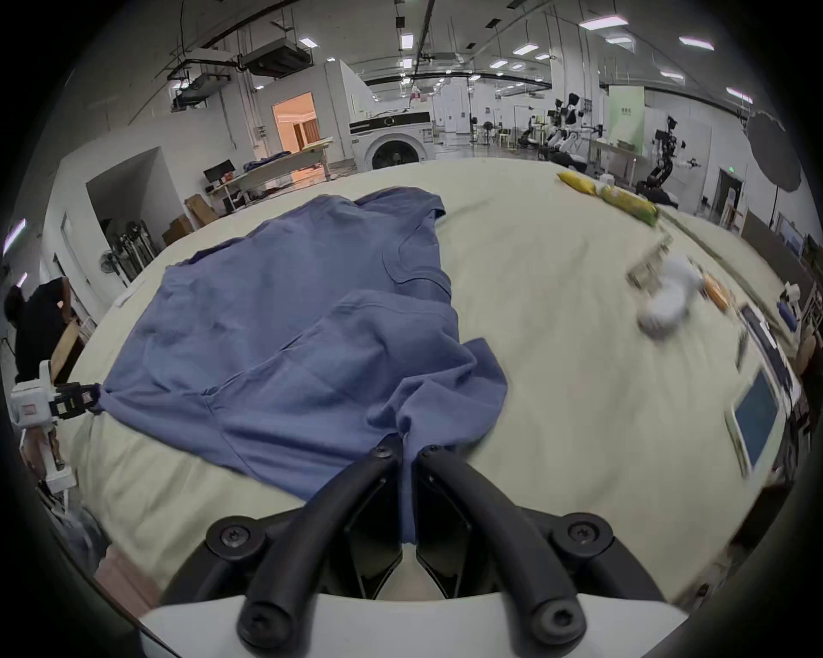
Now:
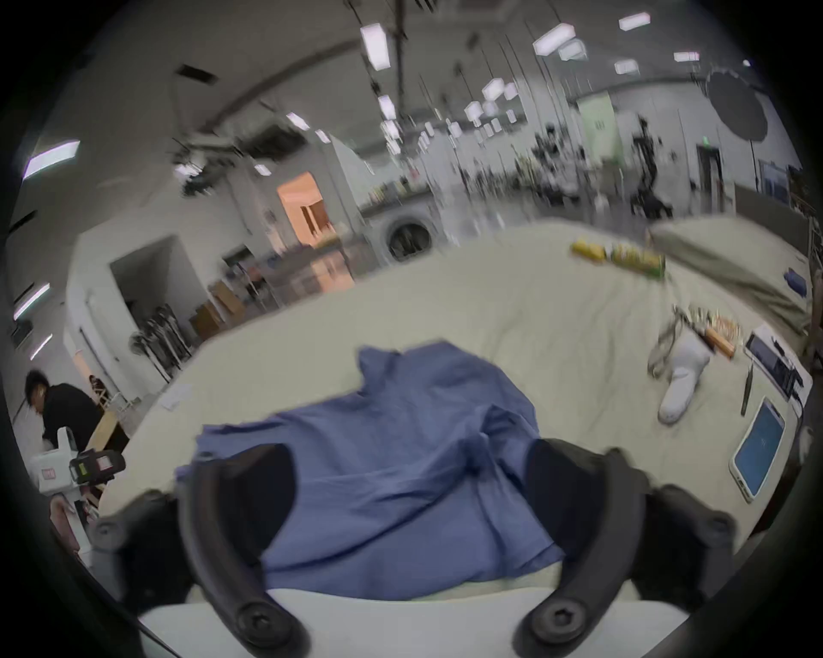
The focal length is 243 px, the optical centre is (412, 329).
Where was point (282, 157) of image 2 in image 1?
[283, 76]
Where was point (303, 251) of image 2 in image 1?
[283, 156]
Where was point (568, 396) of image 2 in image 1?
[522, 273]
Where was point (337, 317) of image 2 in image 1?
[294, 204]
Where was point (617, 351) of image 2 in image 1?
[591, 252]
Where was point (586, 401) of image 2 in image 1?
[546, 282]
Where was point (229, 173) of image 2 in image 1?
[224, 87]
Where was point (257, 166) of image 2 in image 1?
[256, 82]
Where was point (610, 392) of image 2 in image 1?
[578, 283]
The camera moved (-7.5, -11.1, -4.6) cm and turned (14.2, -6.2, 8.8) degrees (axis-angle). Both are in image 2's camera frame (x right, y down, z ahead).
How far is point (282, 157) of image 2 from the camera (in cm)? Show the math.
In image 1: (283, 76)
Lens distortion: too large to triangulate
Depth by eye ≈ 496.6 cm
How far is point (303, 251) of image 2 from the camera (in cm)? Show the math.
In image 1: (283, 156)
Lens distortion: too large to triangulate
Depth by eye ≈ 165.9 cm
